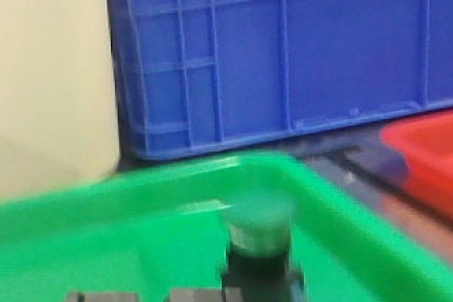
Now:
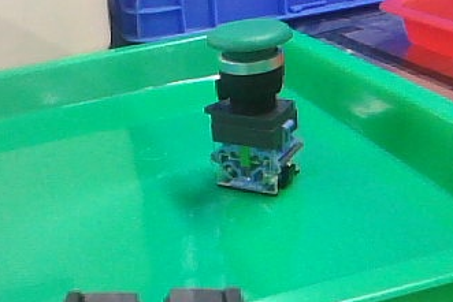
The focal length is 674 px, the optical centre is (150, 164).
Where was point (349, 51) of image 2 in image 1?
[350, 179]
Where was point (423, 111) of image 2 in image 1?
[424, 280]
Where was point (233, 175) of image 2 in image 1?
out of view
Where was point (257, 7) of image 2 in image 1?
[262, 124]
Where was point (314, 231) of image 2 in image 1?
out of view
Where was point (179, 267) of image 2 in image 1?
out of view
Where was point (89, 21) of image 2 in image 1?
[100, 141]
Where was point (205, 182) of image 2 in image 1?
out of view
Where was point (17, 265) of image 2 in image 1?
out of view
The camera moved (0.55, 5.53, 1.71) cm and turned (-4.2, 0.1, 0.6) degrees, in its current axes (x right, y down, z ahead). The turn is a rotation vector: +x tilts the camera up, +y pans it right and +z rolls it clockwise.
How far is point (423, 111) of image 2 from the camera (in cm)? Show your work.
Same point in image 1: (424, 280)
Lens distortion: small
Corrected for the turn = (424, 280) rotated by (4.2, -0.1, -0.6) degrees = (421, 227)
Parallax in y = 227 - 111 = 116 px
Pixels from centre = 227 - 164 = 63 px
Depth = (focal length * move down - pixels from centre * move ahead) / parallax = (674 * 5.53 - 63 * 1.71) / 116 = (3727.22 - 107.73) / 116 = 3619.49 / 116 = 31.2 cm
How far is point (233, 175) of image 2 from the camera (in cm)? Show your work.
Same point in image 1: out of view, so can't triangulate
Depth ~ 31.8 cm
